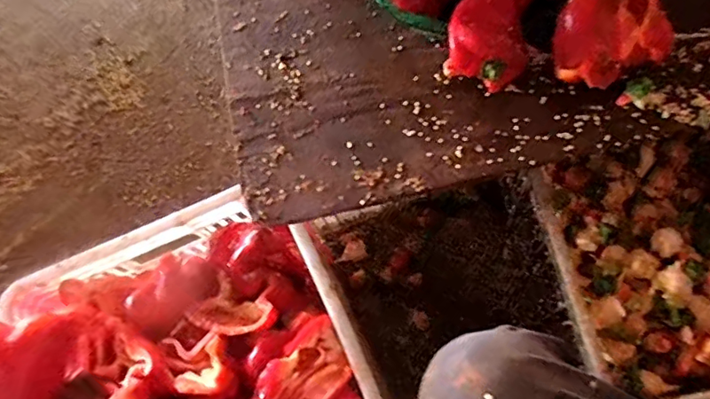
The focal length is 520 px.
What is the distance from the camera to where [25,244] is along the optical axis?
1.00 meters

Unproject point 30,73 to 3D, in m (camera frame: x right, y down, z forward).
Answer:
(-0.665, -0.263, 1.166)

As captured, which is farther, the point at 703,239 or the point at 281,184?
the point at 703,239

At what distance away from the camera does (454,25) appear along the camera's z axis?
1.810 ft

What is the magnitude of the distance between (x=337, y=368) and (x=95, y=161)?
731 mm

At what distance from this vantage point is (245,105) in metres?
0.61

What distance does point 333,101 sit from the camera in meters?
0.60

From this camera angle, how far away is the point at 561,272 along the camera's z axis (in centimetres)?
57.9

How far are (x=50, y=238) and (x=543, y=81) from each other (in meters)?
0.88

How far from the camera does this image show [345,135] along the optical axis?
0.59 m

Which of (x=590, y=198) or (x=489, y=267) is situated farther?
(x=489, y=267)

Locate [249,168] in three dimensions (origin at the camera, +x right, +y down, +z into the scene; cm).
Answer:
(-11.2, -3.4, 58.4)

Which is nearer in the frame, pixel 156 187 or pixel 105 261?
pixel 105 261

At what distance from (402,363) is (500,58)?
500mm

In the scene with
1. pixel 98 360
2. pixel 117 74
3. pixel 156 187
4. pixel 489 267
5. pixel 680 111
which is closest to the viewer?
pixel 680 111

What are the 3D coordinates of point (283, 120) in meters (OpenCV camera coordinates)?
(-0.079, -0.090, 0.601)

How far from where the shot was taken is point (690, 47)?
58.6 cm

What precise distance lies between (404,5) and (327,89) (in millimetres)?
131

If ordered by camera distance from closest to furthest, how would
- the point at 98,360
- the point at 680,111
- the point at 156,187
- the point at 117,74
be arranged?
1. the point at 680,111
2. the point at 98,360
3. the point at 156,187
4. the point at 117,74

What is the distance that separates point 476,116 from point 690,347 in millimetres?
362

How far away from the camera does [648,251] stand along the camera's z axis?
0.60 meters

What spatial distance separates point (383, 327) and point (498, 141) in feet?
1.34

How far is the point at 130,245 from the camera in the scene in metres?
0.66
